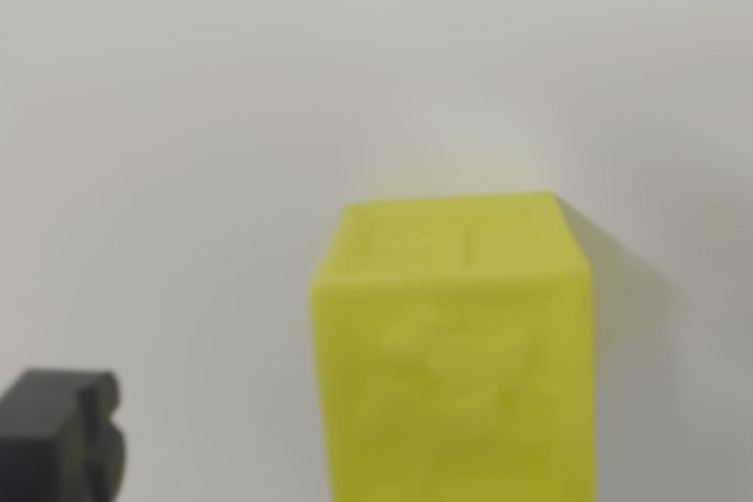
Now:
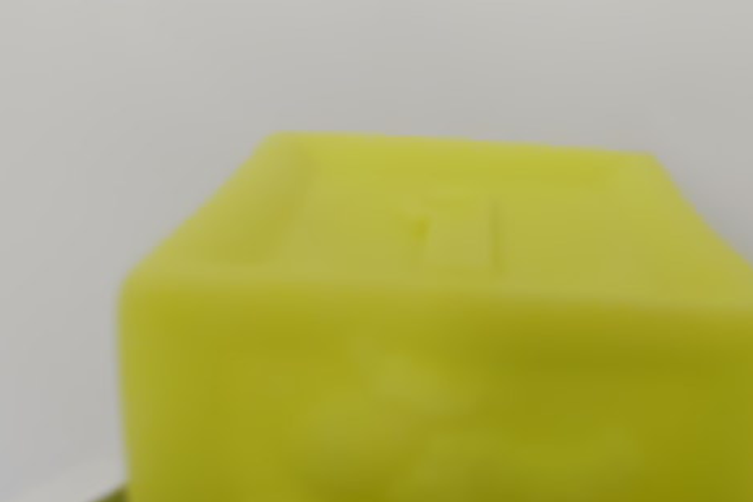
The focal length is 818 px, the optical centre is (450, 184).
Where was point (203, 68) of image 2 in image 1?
[112, 302]
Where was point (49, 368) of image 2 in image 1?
out of view
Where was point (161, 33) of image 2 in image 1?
[45, 262]
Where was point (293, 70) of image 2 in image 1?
[240, 290]
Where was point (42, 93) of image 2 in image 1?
out of view
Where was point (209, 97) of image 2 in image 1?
[127, 340]
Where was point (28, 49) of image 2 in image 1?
out of view
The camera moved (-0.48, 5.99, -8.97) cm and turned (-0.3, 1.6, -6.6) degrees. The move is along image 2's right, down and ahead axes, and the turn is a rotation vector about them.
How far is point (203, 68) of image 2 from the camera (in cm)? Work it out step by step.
Same point in image 1: (112, 302)
Lens distortion: small
Corrected for the turn = (112, 302) rotated by (0.3, -1.6, 6.6) degrees = (74, 258)
Disparity in y = 258 - 68 = 190 px
Pixels from centre = 258 - 184 = 74 px
Depth = (focal length * move down - pixels from centre * move ahead) / disparity = (818 * 5.99 - 74 * (-8.97)) / 190 = (4899.82 - (-663.78)) / 190 = 5563.6 / 190 = 29.3 cm
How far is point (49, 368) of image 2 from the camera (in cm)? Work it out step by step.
Same point in image 1: out of view, so can't triangulate
Depth by eye ≈ 32.5 cm
